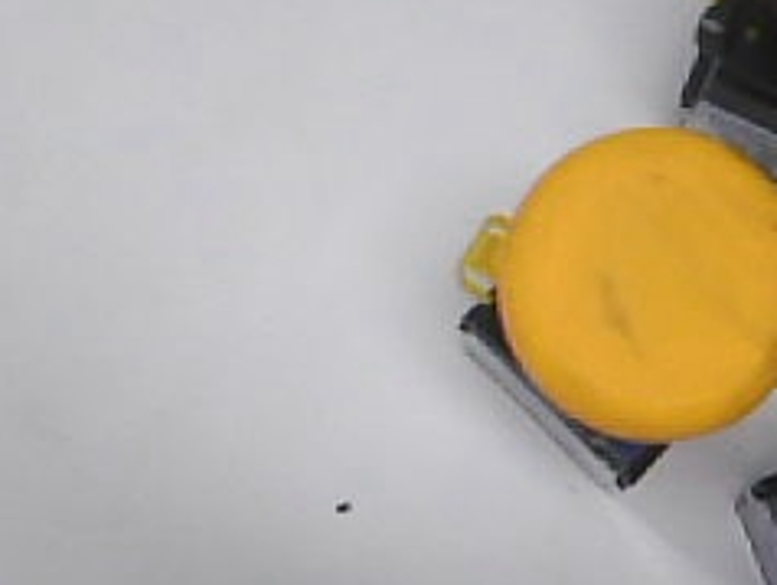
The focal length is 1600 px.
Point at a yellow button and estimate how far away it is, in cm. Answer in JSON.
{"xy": [654, 276], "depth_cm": 19.6}
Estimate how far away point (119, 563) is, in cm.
25.3
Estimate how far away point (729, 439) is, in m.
0.271
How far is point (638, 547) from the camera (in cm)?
26.6
